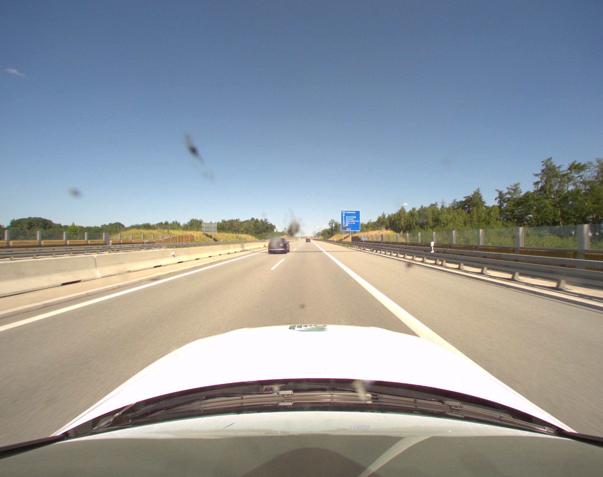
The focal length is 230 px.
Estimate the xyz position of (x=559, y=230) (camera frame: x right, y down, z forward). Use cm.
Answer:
(7762, -244, 6934)

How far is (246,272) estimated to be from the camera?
10.6 m

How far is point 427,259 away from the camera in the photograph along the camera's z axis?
13985 mm

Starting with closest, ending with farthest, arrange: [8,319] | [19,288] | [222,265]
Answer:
[8,319]
[19,288]
[222,265]

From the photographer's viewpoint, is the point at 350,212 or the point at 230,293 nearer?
the point at 230,293

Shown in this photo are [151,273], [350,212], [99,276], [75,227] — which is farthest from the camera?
[350,212]

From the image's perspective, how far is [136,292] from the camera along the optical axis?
22.5 ft

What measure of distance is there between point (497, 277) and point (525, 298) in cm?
259

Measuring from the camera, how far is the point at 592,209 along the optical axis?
6167 centimetres

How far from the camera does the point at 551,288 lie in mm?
6114

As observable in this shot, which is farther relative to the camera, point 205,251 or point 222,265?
point 205,251

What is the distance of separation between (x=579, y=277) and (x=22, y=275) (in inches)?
545

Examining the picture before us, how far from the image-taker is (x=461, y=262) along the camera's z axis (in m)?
9.66

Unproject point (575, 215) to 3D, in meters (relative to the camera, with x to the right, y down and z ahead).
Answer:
(71.32, -5.96, 59.67)

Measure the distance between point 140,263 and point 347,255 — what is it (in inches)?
569

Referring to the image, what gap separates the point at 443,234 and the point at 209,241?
2515 inches

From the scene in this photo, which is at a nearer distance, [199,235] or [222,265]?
[222,265]

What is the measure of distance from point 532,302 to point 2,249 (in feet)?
96.3

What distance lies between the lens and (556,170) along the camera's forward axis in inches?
3018

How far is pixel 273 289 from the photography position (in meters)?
6.97

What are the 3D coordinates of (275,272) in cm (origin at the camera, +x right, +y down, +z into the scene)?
(-119, 149, 1055)

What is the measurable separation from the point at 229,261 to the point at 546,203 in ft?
303

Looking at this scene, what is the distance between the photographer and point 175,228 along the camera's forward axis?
193 feet
